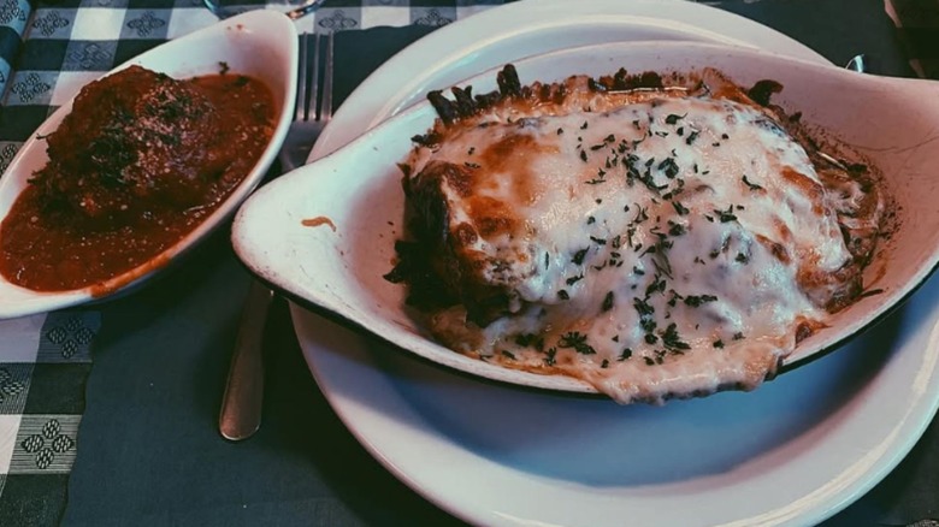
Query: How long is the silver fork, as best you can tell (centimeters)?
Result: 17
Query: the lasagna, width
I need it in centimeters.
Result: 12
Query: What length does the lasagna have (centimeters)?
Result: 17
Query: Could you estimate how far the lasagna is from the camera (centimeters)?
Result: 46
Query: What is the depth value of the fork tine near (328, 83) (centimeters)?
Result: 57
